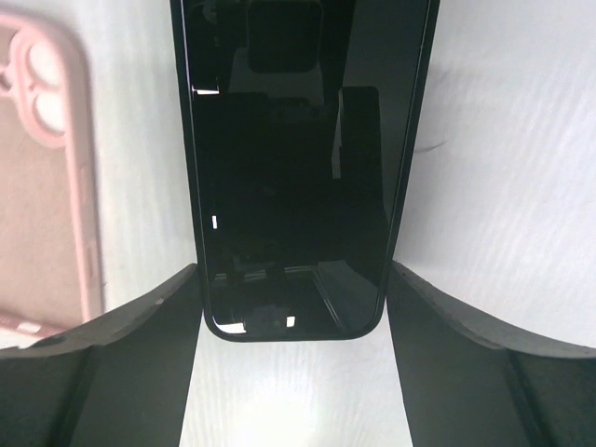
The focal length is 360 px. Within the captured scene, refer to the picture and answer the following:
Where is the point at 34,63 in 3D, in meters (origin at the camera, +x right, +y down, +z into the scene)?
(-0.101, -0.060, 0.139)

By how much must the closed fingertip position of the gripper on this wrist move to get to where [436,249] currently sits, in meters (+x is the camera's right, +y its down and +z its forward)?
(0.059, -0.006, 0.001)

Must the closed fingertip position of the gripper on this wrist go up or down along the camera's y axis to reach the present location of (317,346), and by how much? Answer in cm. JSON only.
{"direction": "down", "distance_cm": 4.8}

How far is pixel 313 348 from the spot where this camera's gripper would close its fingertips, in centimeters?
6.4

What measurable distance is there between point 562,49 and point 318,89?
81 millimetres

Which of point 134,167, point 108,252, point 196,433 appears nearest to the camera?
point 134,167

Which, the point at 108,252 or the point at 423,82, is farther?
the point at 108,252

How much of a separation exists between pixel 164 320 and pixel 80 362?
38mm

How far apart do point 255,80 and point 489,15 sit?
0.076m

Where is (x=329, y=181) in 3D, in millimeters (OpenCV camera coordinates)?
(10, -13, 117)

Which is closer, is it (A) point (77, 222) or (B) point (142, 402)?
(B) point (142, 402)

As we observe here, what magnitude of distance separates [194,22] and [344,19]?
4.1cm

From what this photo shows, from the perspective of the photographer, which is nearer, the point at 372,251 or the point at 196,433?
the point at 372,251

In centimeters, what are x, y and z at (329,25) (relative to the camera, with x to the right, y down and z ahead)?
(0.9, -5.3, 9.8)

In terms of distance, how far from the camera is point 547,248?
0.144 m

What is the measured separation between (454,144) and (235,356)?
153 millimetres

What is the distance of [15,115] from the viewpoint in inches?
5.93

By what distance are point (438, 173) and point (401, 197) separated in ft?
0.080

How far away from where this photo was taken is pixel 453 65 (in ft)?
0.394

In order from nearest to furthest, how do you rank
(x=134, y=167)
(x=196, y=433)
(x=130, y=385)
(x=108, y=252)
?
(x=130, y=385)
(x=134, y=167)
(x=108, y=252)
(x=196, y=433)

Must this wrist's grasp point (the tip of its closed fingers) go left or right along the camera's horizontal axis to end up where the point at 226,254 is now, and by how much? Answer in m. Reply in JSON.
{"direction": "left", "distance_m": 0.024}

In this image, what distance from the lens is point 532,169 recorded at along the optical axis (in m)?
0.132

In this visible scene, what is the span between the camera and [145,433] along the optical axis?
8.8cm

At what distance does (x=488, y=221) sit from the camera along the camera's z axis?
14.2cm

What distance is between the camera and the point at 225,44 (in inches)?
3.94

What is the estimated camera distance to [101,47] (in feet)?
0.430

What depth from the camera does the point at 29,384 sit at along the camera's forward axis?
0.051m
